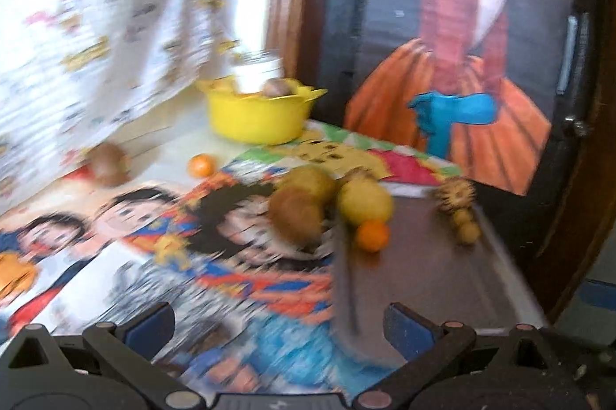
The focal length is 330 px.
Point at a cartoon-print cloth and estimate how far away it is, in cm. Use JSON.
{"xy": [59, 30], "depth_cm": 22.5}
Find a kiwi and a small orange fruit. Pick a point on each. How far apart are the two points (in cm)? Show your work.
Kiwi: pixel (296, 217), depth ≈ 30.0 cm
Small orange fruit: pixel (372, 233), depth ≈ 31.6 cm
Difference in the image plane ≈ 7.8 cm
Depth difference = 31.6 − 30.0 = 1.6 cm
Distance = √(difference in the image plane² + depth difference²) = √(7.8² + 1.6²) = 8.0 cm
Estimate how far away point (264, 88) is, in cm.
46.5
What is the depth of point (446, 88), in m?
0.730
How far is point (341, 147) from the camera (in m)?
0.599
